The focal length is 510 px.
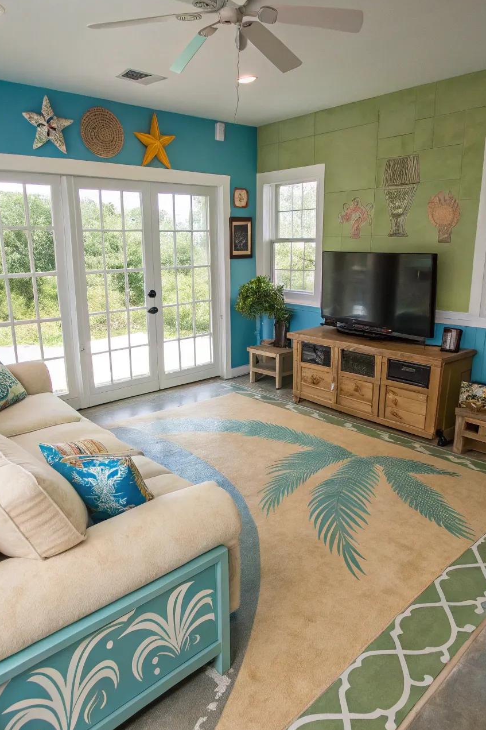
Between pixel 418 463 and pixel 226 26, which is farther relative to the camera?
pixel 418 463

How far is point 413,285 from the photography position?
414 centimetres

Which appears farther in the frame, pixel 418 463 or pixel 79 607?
pixel 418 463

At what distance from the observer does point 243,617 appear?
2.16 metres

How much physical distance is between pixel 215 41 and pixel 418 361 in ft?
8.37

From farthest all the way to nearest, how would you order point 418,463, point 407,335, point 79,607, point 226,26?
point 407,335
point 418,463
point 226,26
point 79,607

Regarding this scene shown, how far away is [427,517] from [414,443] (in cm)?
113

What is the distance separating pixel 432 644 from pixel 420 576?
0.43 metres

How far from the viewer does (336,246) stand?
505cm

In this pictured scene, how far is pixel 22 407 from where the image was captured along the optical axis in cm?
331

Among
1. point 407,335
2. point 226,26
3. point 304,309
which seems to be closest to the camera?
point 226,26

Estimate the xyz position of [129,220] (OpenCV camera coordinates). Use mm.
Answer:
(-1078, -1368, 4886)

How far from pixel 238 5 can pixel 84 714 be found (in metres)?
2.69

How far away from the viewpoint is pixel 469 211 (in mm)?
3992

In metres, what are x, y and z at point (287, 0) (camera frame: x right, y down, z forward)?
(0.23, -1.86, 2.67)

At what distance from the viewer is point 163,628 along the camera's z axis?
5.37 feet

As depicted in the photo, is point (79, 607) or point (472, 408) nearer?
point (79, 607)

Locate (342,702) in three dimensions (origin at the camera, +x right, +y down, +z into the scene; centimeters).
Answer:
(35, 118, 175)

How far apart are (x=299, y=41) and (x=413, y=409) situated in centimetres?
267

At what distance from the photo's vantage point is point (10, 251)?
4187 millimetres

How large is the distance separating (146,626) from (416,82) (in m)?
4.27

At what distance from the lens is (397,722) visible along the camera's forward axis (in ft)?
5.50

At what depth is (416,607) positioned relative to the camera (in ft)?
7.23
